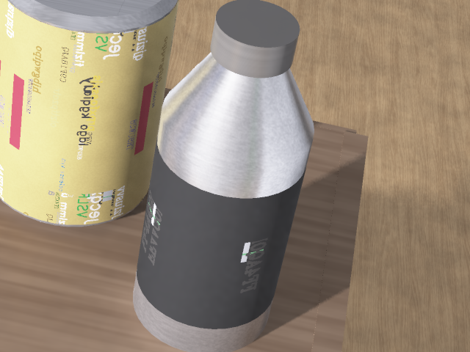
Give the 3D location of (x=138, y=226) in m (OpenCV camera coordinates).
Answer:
(-0.043, 0.022, 0.588)

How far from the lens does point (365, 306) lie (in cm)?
225.1

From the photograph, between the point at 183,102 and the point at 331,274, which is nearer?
the point at 183,102

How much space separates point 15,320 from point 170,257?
0.239ft

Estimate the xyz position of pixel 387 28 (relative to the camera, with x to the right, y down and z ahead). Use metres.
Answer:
(0.335, -0.324, 2.932)

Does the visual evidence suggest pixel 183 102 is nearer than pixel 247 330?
Yes

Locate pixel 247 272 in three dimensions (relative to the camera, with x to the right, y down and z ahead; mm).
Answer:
(5, 37, 510)

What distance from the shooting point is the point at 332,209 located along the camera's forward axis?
61.7cm

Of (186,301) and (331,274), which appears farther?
(331,274)

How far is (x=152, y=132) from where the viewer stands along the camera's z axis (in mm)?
569

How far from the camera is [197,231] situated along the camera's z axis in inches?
19.49

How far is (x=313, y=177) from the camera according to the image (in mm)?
633

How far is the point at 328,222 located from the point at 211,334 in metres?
0.105

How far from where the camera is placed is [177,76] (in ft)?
8.763

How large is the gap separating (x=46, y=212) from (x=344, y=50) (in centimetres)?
230.7

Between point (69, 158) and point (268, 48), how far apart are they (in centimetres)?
12.8

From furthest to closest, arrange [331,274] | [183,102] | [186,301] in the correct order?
[331,274] → [186,301] → [183,102]

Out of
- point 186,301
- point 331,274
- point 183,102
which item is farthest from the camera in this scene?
point 331,274

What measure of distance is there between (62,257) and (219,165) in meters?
0.120

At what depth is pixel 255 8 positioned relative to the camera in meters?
0.475

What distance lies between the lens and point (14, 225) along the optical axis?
0.575m

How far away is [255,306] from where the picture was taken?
528 mm

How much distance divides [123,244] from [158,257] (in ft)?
0.211
